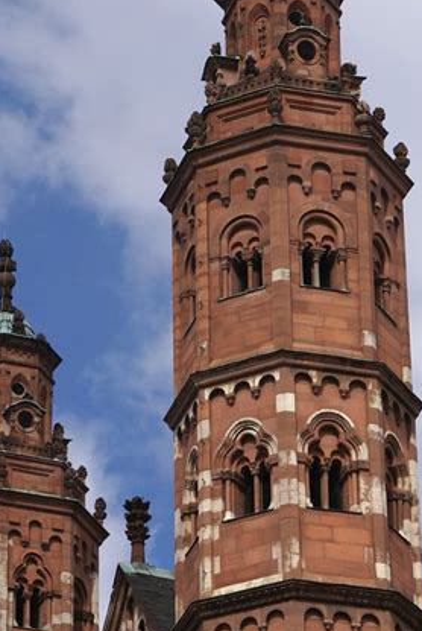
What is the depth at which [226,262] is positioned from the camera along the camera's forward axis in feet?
154

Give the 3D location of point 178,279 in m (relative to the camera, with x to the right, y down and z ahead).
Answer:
(-0.60, -0.66, 48.51)

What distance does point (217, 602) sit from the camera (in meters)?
43.2

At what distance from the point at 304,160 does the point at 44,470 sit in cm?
1369

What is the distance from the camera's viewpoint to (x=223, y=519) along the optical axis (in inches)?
1741

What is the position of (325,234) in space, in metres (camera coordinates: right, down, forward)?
(2.01, -1.41, 46.76)

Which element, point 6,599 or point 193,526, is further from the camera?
point 6,599

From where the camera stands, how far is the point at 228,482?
1757 inches

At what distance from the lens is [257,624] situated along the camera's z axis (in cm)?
4281

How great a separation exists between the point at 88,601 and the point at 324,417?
15137 mm

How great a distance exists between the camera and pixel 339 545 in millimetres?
43533

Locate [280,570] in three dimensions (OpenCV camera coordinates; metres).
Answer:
(1.12, 4.12, 42.94)

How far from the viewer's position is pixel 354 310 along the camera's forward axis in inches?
1810

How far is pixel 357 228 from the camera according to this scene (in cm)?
4692

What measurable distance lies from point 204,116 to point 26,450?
40.6 feet

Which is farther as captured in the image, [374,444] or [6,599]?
[6,599]

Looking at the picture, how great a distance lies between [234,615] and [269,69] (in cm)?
1092

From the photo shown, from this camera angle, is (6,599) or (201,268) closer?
(201,268)

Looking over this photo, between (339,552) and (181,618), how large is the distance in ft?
9.49

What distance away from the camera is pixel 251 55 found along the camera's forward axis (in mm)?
49602

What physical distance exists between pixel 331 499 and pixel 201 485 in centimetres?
223
